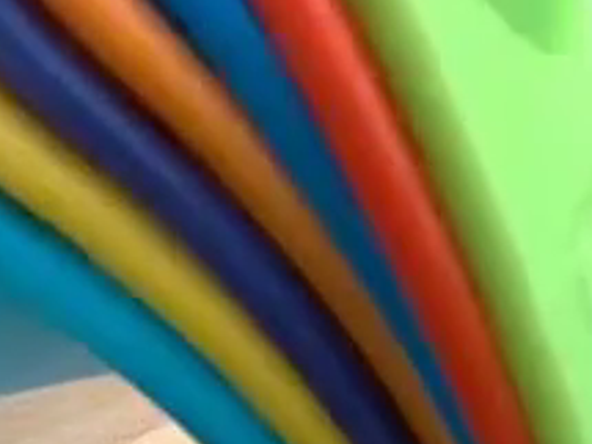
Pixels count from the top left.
distance from camera to pixel (x=282, y=362) in millimetres? Format: JSON
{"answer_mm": 64}
Give me the depth of pixel (x=472, y=188). I need it in millimetres. Format: JSON
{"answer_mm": 56}
Could you work out the distance between pixel (x=282, y=362) and pixel (x=461, y=431) in millimetres? Format: JSON
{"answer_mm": 13}
